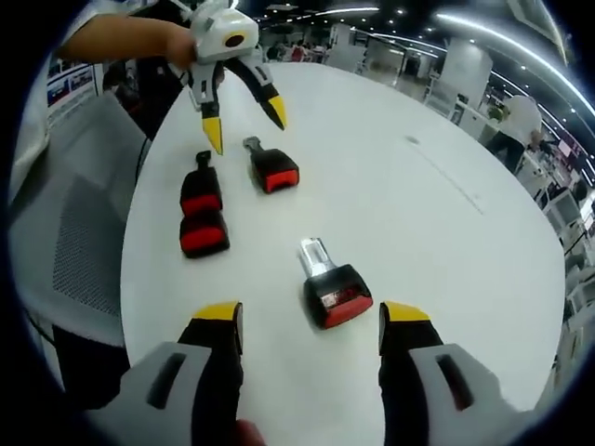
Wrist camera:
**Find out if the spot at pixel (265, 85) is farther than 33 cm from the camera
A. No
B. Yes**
A

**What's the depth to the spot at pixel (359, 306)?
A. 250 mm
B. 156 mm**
B

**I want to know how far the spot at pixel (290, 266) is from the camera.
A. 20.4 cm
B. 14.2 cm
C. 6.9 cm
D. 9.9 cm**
A

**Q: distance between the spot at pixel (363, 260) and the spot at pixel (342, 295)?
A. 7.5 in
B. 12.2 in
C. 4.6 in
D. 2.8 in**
D

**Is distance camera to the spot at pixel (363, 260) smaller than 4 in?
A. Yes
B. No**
B

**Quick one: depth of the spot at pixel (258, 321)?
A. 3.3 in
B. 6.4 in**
B

